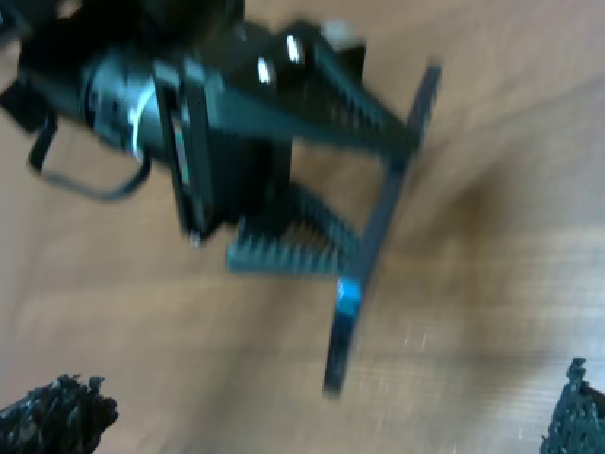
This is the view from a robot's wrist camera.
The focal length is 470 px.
As seen in the photo, which lies farther from the camera: the spot at pixel [454, 324] or the spot at pixel [232, 422]? Return JSON.
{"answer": "spot at pixel [232, 422]"}

As seen in the photo, which lies farther from the camera: the spot at pixel [586, 273] or the spot at pixel [369, 440]? Return JSON.
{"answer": "spot at pixel [369, 440]"}

As seen in the photo, which lies farther from the camera: the spot at pixel [0, 445] or the spot at pixel [263, 97]? Return JSON.
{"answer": "spot at pixel [263, 97]"}

Can you tell if the spot at pixel [18, 364] is more than 50 cm away from the camera? Return JSON.
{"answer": true}

If I drew a straight line from the spot at pixel [0, 445] to the spot at pixel [232, 422], how long would it be (cm)? Return JSON.
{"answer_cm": 36.1}

Length of the straight line joining the spot at pixel [18, 364] and the spot at pixel [454, 324] (cm)? Return JSON.
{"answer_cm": 72.1}

how far away is the spot at pixel [263, 97] from the spot at pixel [586, 273]
(in cm) Return JSON.
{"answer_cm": 20.9}

